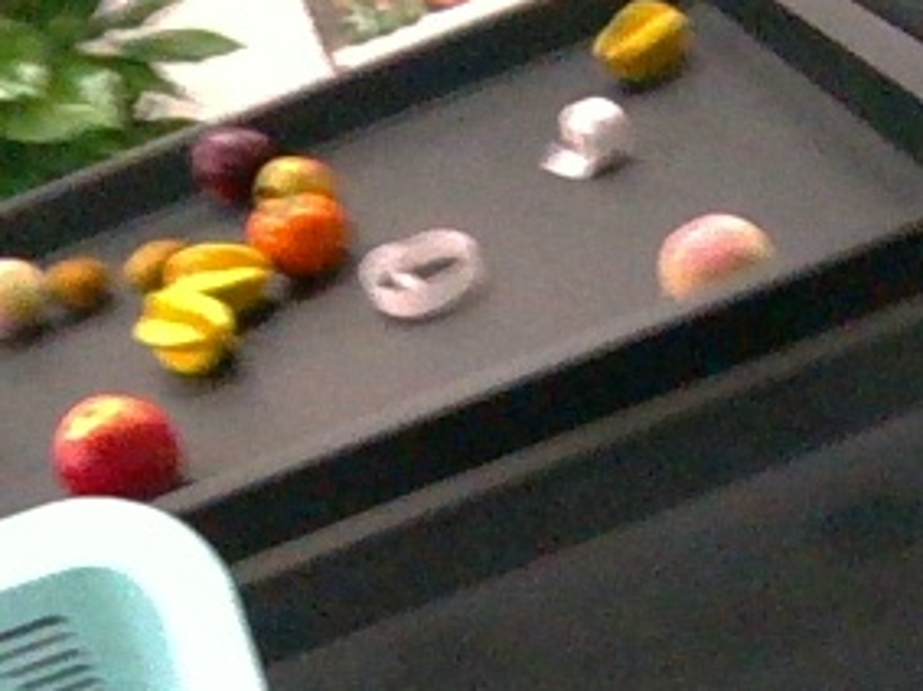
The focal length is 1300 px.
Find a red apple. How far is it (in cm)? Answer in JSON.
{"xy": [112, 441], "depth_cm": 96.9}
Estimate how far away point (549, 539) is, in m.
0.81
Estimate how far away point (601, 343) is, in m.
0.86
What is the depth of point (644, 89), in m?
1.30
